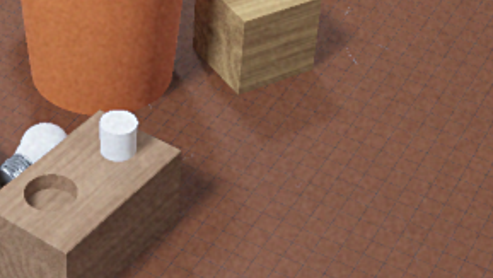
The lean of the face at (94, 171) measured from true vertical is 90°.
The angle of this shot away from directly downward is 49°.
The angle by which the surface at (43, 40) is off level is 86°.
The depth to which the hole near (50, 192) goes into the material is 0.7 centimetres.
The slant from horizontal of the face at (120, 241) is 90°.
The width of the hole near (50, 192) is 2.0 centimetres.
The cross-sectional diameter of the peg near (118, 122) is 1.4 centimetres.
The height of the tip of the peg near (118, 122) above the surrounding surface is 1.3 centimetres.
